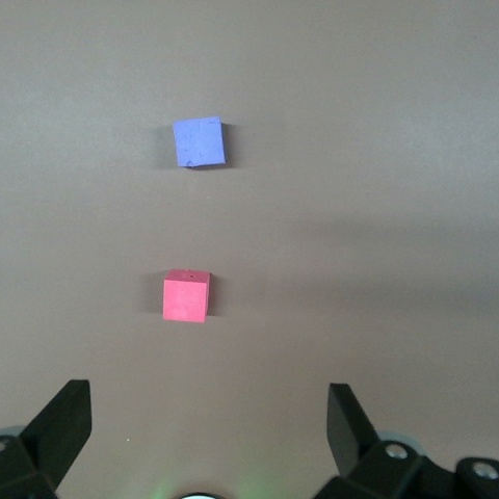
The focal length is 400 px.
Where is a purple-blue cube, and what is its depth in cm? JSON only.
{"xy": [198, 135], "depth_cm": 52.5}
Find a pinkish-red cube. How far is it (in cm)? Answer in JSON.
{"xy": [186, 286], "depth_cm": 56.4}
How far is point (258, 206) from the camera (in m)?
0.60
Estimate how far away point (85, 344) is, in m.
0.64
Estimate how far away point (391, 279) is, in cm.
61.9
